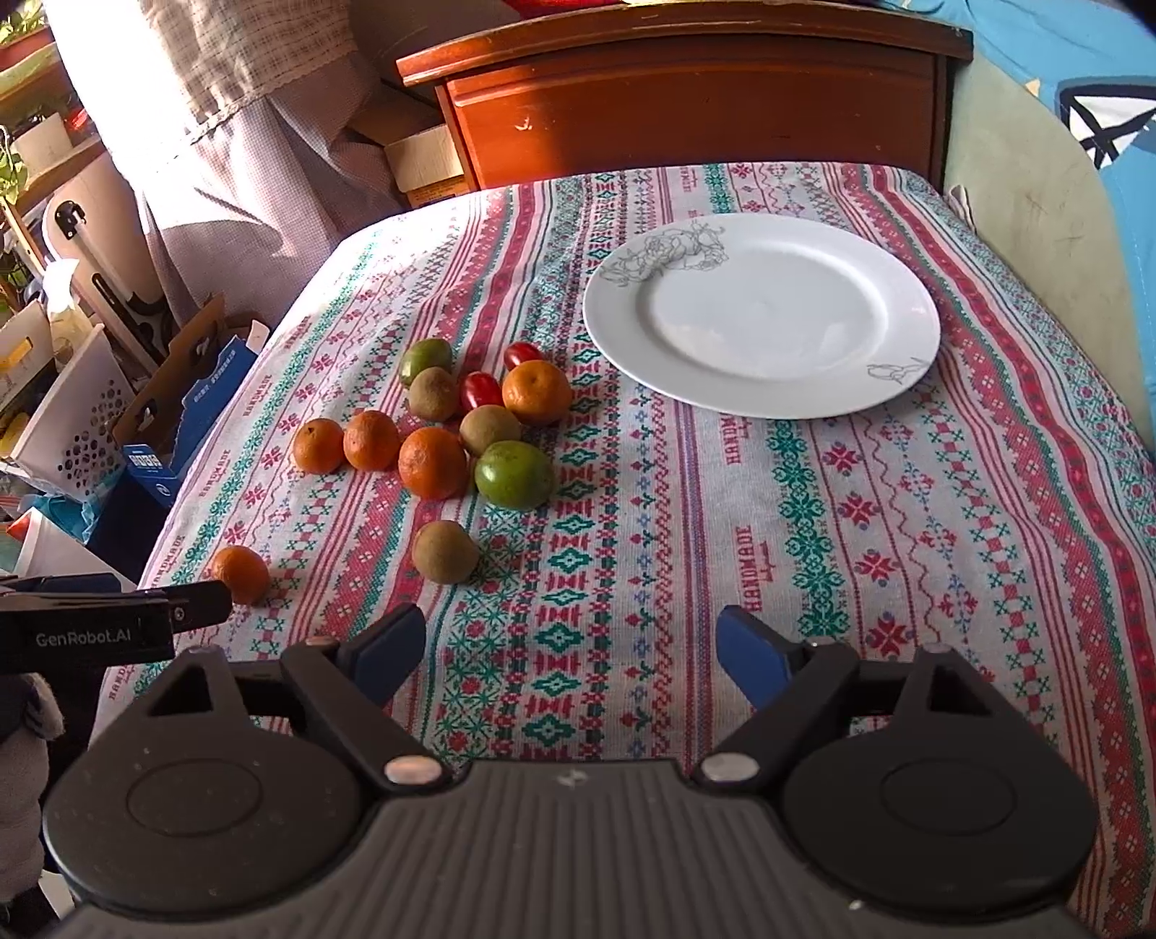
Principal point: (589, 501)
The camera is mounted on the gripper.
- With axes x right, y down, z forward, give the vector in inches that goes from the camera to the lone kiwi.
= (-1.9, 1.0, 8.0)
